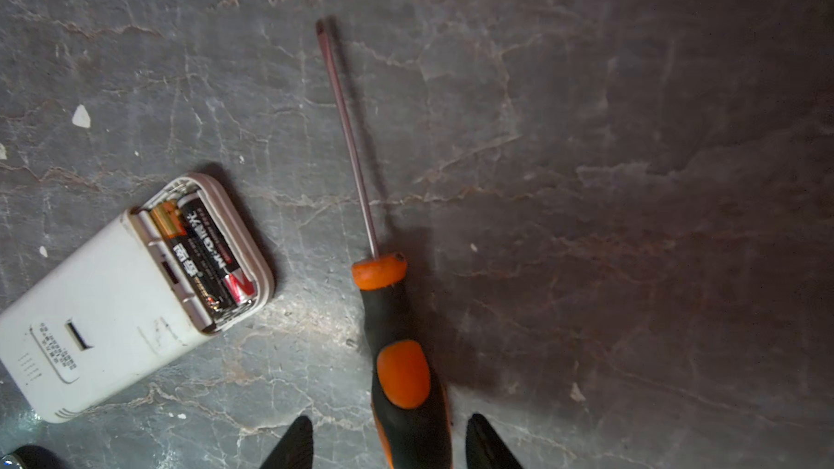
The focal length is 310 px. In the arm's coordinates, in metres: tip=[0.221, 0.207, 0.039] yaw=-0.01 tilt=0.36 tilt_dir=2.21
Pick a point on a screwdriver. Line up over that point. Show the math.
Screwdriver: at (403, 372)
Where the gripper would land: (386, 420)
Error right in the picture ≈ 0.005 m
Error up in the picture ≈ 0.015 m
Picture right, in the arm's axes = (cos(yaw), sin(yaw)) = (cos(-0.01), sin(-0.01)) = (1.000, -0.010)
Picture up, in the arm's axes = (-sin(yaw), cos(yaw)) = (0.010, 1.000)
Move = error right × picture right + error up × picture up = 0.005 × (1.000, -0.010) + 0.015 × (0.010, 1.000) = (0.005, 0.015) m
Goal = tip + move = (0.221, 0.207) + (0.005, 0.015) = (0.226, 0.222) m
Length of the move = √(0.005² + 0.015²) = 0.016 m
Already lined up (within 0.02 m)? 0.016 < 0.02, so yes
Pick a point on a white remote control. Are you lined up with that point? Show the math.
White remote control: at (90, 314)
Where the gripper would land: (386, 420)
Error right in the picture ≈ -0.122 m
Error up in the picture ≈ 0.023 m
Picture right, in the arm's axes = (cos(yaw), sin(yaw)) = (cos(-0.01), sin(-0.01)) = (1.000, -0.010)
Picture up, in the arm's axes = (-sin(yaw), cos(yaw)) = (0.010, 1.000)
Move = error right × picture right + error up × picture up = -0.122 × (1.000, -0.010) + 0.023 × (0.010, 1.000) = (-0.122, 0.024) m
Goal = tip + move = (0.221, 0.207) + (-0.122, 0.024) = (0.099, 0.231) m
Length of the move = √((-0.122)² + 0.024²) = 0.124 m
Lined up (within 0.02 m)? 0.124 ≥ 0.02, so no
